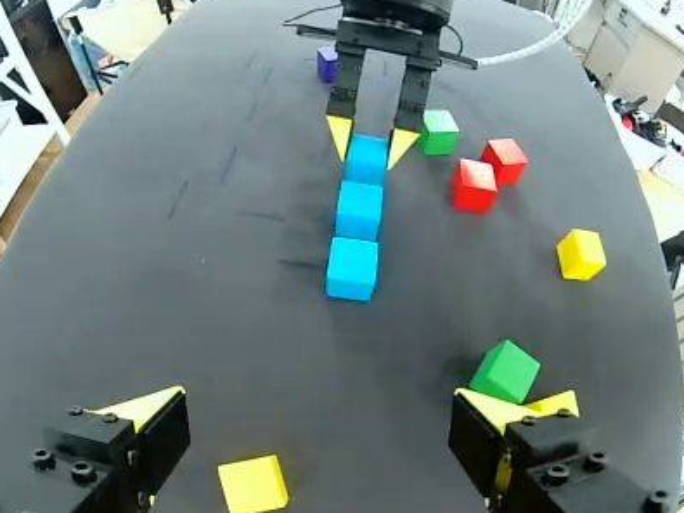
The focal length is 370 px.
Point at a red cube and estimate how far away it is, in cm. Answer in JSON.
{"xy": [477, 191], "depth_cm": 26.2}
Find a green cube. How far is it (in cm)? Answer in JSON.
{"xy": [442, 130], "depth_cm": 28.9}
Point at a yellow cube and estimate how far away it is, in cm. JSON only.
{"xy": [253, 486], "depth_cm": 16.4}
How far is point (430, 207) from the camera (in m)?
0.286
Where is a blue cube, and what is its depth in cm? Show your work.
Position in the image: (354, 260)
Edges: (348, 299), (356, 239)
Span in the image = √((356 − 348)² + (299 − 239)²) = 61 px
True span ≈ 3.9 cm
Distance from the camera = focal length × true span ÷ span in the image = 370 × 3.9 ÷ 61 = 23.7 cm
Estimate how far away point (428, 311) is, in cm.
24.4
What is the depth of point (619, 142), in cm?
34.4
